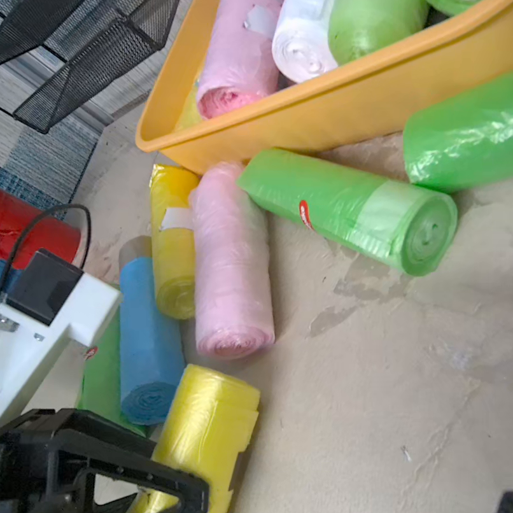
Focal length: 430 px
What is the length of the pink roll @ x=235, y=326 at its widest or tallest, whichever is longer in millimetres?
Roughly 138 mm

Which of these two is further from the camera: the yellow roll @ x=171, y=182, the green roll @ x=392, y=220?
The yellow roll

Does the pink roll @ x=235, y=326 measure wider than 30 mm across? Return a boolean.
True

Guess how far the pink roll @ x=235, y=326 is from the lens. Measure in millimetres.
Roughly 262 mm

